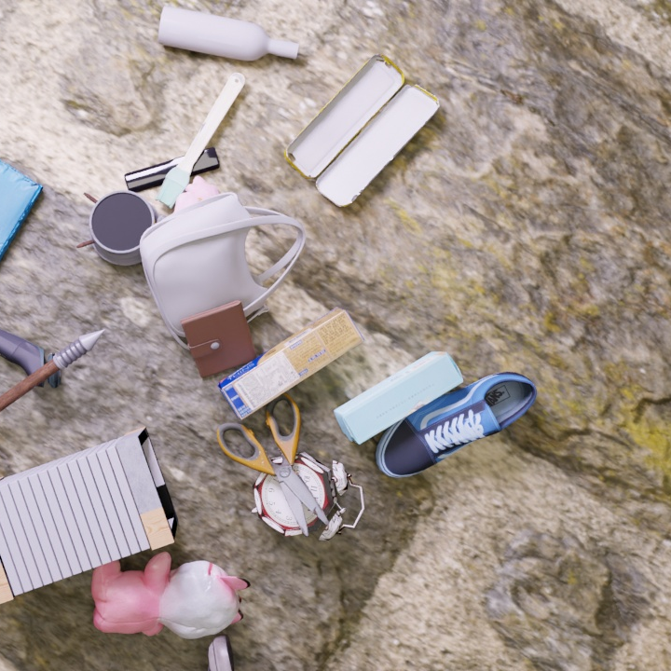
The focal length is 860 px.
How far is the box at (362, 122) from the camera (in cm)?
121.9
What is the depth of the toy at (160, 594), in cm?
116.9
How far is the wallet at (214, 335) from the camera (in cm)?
118.3
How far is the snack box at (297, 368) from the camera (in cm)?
120.0
